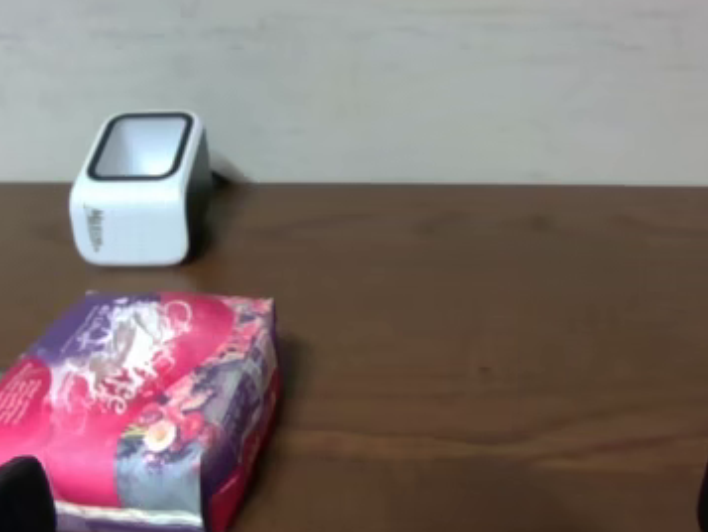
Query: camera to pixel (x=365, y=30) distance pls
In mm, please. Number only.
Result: 544
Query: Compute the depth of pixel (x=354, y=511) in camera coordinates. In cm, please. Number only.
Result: 29.1
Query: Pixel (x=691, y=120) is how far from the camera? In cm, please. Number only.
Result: 54.9
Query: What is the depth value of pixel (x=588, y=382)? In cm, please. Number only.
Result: 35.8
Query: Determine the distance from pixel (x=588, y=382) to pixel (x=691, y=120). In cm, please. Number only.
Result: 31.4
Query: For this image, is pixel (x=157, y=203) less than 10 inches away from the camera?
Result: Nope.
